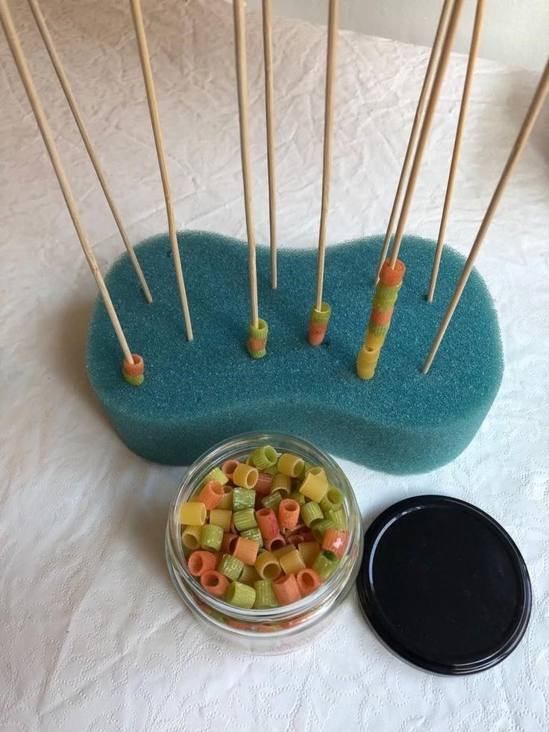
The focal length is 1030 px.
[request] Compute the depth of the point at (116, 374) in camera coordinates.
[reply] 47.1 cm
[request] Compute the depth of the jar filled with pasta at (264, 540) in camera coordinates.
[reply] 43.7 cm
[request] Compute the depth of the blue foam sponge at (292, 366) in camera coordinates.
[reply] 47.1 cm
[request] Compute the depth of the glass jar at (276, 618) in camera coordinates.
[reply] 42.0 cm
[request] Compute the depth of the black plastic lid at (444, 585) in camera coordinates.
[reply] 44.9 cm
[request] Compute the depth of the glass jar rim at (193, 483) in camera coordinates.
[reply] 45.4 cm
